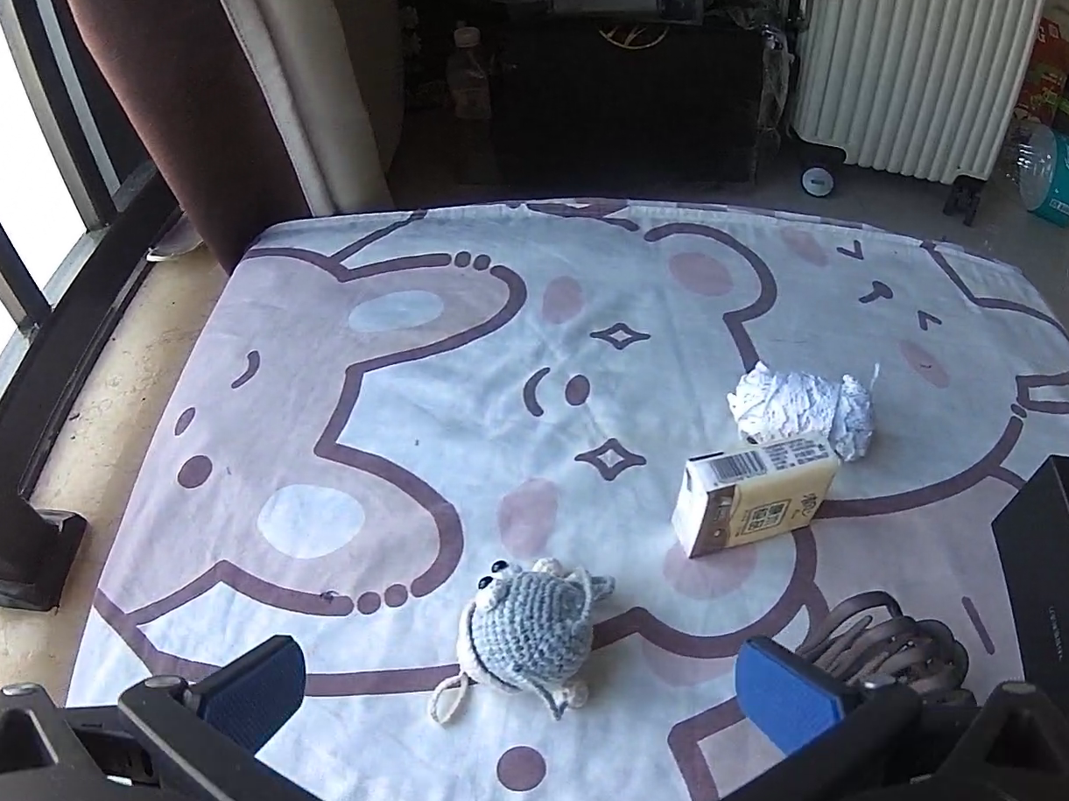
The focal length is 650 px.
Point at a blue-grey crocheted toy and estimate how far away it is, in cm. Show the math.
Location: (533, 627)
Edge pixels: (458, 632), (583, 663)
Size in the image = √((583 - 458)² + (663 - 632)²) = 129 px
True size ≈ 5.4 cm
Depth = focal length · true size / size in the image = 650 · 5.4 / 129 = 27.2 cm
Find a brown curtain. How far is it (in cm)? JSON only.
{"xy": [129, 27], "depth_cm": 28.9}
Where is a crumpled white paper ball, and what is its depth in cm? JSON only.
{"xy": [803, 410], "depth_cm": 32.2}
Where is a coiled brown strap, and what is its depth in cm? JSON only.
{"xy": [895, 640], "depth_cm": 23.3}
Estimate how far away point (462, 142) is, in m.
0.763
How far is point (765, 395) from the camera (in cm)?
33.0
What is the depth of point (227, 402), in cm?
40.5
